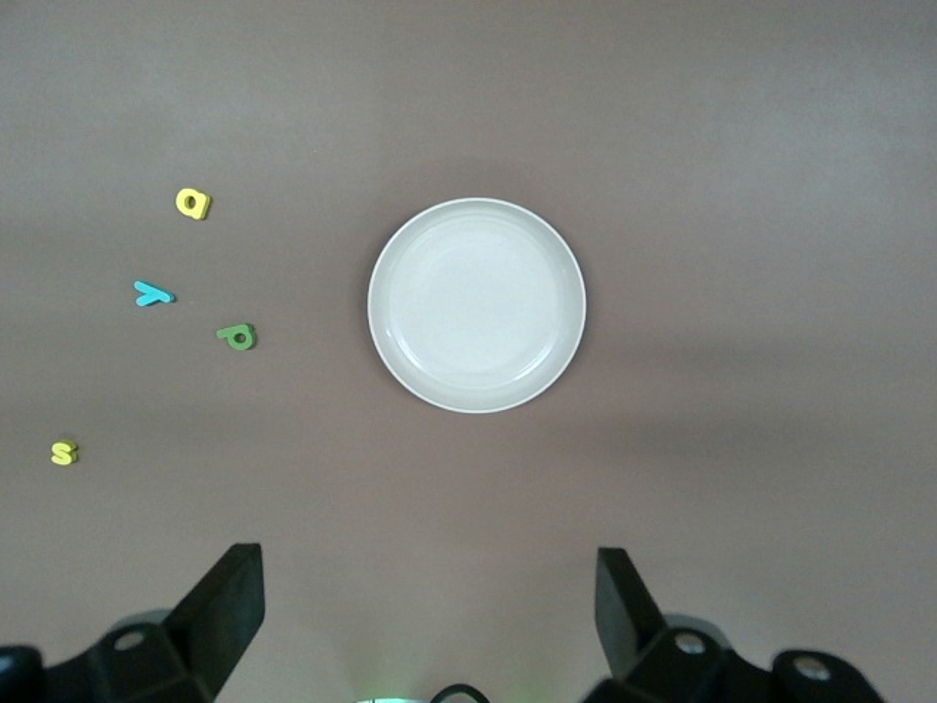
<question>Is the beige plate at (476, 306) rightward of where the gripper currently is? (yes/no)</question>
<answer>yes</answer>
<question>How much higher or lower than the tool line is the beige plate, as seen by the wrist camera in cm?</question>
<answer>6.0 centimetres up</answer>
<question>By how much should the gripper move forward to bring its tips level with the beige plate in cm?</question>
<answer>approx. 38.2 centimetres</answer>
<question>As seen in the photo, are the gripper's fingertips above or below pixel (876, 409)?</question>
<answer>below</answer>
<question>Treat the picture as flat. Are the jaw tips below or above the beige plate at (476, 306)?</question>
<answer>below</answer>
